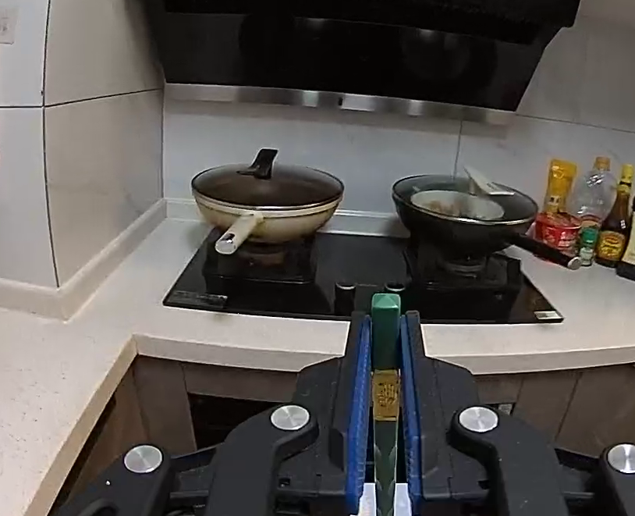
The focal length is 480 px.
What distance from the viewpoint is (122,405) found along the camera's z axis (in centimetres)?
71.6

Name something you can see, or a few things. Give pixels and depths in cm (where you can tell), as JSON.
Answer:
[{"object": "lidded cream pan", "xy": [266, 198], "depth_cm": 91.7}, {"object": "black wok", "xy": [461, 211]}, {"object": "black hob", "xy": [360, 277]}]

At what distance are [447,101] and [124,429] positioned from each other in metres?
0.997

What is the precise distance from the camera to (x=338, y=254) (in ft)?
3.687

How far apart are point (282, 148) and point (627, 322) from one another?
92.0 cm

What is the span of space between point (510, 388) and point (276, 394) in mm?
409

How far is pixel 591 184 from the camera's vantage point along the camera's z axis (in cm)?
115.6

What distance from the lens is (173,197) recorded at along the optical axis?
127.8cm

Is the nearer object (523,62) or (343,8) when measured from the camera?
(343,8)

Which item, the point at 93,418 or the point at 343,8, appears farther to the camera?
the point at 343,8

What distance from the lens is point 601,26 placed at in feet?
3.457

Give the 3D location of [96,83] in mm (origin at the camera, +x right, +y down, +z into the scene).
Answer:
(-424, -307, 788)

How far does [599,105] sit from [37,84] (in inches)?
53.29

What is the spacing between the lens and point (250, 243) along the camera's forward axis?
1.003 m

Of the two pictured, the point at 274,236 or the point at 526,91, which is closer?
the point at 274,236

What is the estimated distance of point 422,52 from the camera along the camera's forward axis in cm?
98.9

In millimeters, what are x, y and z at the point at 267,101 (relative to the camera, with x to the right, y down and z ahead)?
(-127, -379, 1129)

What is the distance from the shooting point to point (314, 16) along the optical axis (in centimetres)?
93.3
